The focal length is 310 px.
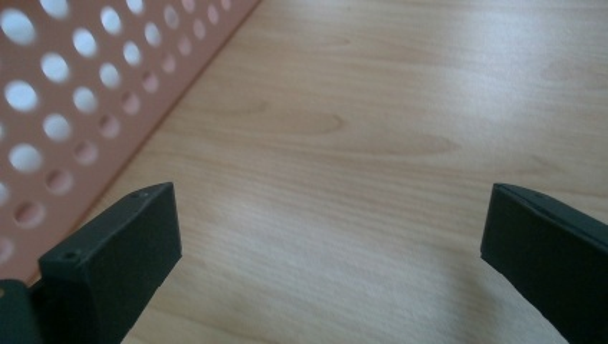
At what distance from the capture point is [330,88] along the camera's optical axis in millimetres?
163

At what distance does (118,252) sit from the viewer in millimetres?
61

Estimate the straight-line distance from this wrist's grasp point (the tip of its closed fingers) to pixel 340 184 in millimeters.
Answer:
19

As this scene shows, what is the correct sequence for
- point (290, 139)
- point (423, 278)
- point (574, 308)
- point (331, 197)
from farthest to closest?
point (290, 139), point (331, 197), point (423, 278), point (574, 308)

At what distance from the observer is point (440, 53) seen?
167 mm

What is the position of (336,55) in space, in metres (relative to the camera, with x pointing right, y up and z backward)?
(0.019, 0.067, -0.178)

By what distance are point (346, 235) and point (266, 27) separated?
15.2 centimetres

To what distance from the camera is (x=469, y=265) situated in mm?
105

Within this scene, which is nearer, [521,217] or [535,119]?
[521,217]

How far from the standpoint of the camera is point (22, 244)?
115 mm

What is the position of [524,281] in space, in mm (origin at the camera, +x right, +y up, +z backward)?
(52, -26, -72)

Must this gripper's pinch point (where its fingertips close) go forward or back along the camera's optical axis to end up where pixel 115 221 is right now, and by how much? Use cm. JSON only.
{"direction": "back", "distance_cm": 4.8}

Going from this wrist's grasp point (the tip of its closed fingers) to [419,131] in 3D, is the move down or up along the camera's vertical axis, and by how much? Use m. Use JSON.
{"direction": "up", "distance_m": 0.025}

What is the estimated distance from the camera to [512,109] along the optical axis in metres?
0.139

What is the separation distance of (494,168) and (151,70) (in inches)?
6.23

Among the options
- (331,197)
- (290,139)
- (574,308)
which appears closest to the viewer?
(574,308)

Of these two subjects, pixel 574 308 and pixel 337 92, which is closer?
pixel 574 308

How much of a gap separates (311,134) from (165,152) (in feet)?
0.239

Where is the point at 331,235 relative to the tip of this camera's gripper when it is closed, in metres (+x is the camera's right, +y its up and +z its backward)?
(0.002, -0.018, -0.006)

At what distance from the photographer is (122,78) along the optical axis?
135 mm

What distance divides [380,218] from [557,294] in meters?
0.060

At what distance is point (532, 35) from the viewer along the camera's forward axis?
165 millimetres

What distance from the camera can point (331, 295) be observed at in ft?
0.348

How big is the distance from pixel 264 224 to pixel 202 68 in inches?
4.34

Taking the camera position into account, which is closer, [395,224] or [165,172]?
[395,224]

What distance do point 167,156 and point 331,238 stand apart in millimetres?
91

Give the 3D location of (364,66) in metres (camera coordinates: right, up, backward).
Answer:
(0.033, 0.057, -0.169)
